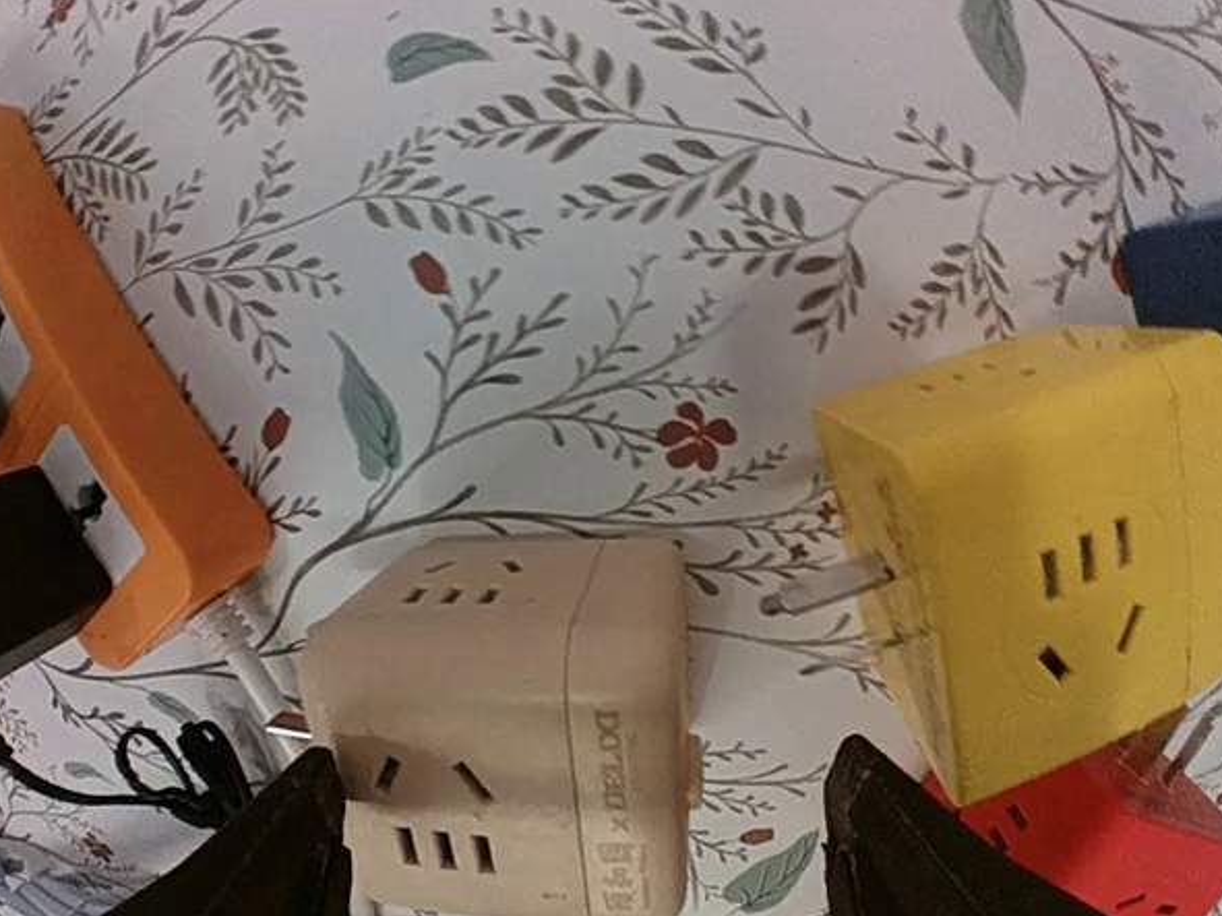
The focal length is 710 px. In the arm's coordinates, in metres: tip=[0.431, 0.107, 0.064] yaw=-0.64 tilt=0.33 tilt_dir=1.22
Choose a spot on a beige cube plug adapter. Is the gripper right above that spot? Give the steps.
Beige cube plug adapter: pixel (511, 722)
Where the gripper would land: (584, 783)
Offset right in the picture ≈ -0.010 m
Offset up in the picture ≈ 0.011 m
Picture right, in the arm's axes = (cos(yaw), sin(yaw)) = (cos(-0.64), sin(-0.64)) = (0.802, -0.597)
Picture up, in the arm's axes = (-sin(yaw), cos(yaw)) = (0.597, 0.802)
Move = offset right · picture right + offset up · picture up = -0.010 · (0.802, -0.597) + 0.011 · (0.597, 0.802) = (-0.001, 0.015) m
New position = tip + move = (0.431, 0.107) + (-0.001, 0.015) = (0.430, 0.122) m
Distance to move = √((-0.001)² + 0.015²) = 0.015 m
Lined up (within 0.02 m)? 0.015 < 0.02, so yes
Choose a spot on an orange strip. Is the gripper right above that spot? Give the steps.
Orange strip: pixel (98, 424)
Where the gripper would land: (584, 783)
Offset right in the picture ≈ -0.103 m
Offset up in the picture ≈ 0.050 m
Picture right, in the arm's axes = (cos(yaw), sin(yaw)) = (cos(-0.64), sin(-0.64)) = (0.802, -0.597)
Picture up, in the arm's axes = (-sin(yaw), cos(yaw)) = (0.597, 0.802)
Move = offset right · picture right + offset up · picture up = -0.103 · (0.802, -0.597) + 0.050 · (0.597, 0.802) = (-0.053, 0.102) m
New position = tip + move = (0.431, 0.107) + (-0.053, 0.102) = (0.378, 0.209) m
Distance to move = √((-0.053)² + 0.102²) = 0.115 m
Lined up (within 0.02 m)? 0.115 ≥ 0.02, so no
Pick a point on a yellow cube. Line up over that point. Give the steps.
Yellow cube: pixel (1047, 548)
Where the gripper would land: (584, 783)
Offset right in the picture ≈ 0.064 m
Offset up in the picture ≈ 0.035 m
Picture right, in the arm's axes = (cos(yaw), sin(yaw)) = (cos(-0.64), sin(-0.64)) = (0.802, -0.597)
Picture up, in the arm's axes = (-sin(yaw), cos(yaw)) = (0.597, 0.802)
Move = offset right · picture right + offset up · picture up = 0.064 · (0.802, -0.597) + 0.035 · (0.597, 0.802) = (0.072, -0.010) m
New position = tip + move = (0.431, 0.107) + (0.072, -0.010) = (0.503, 0.097) m
Distance to move = √(0.072² + (-0.010)²) = 0.073 m
Already lined up (within 0.02 m)? 0.073 ≥ 0.02, so no
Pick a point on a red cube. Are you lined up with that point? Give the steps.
Red cube: pixel (1101, 859)
Where the gripper would land: (584, 783)
Offset right in the picture ≈ 0.094 m
Offset up in the picture ≈ -0.029 m
Picture right, in the arm's axes = (cos(yaw), sin(yaw)) = (cos(-0.64), sin(-0.64)) = (0.802, -0.597)
Picture up, in the arm's axes = (-sin(yaw), cos(yaw)) = (0.597, 0.802)
Move = offset right · picture right + offset up · picture up = 0.094 · (0.802, -0.597) + (-0.029) · (0.597, 0.802) = (0.058, -0.079) m
New position = tip + move = (0.431, 0.107) + (0.058, -0.079) = (0.489, 0.028) m
Distance to move = √(0.058² + (-0.079)²) = 0.098 m
Lined up (within 0.02 m)? 0.098 ≥ 0.02, so no
